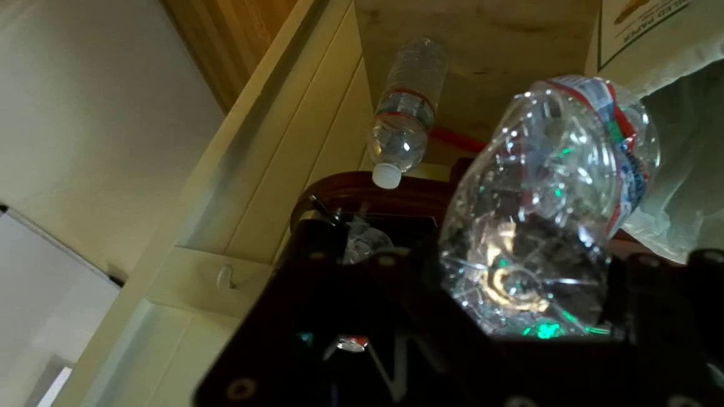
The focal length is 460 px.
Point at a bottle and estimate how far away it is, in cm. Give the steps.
Pixel: (409, 99)
Edge pixels: (378, 104), (433, 121)
Apparent span = √((433 - 378)² + (121 - 104)²) = 58 px
Actual span ≈ 6.1 cm
Depth = focal length · actual span / apparent span = 460 · 6.1 / 58 = 48.4 cm
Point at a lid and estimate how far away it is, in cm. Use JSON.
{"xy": [387, 174], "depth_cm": 45.3}
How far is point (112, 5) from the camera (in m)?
1.544
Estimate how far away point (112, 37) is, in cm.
156.3
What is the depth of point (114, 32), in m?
1.566
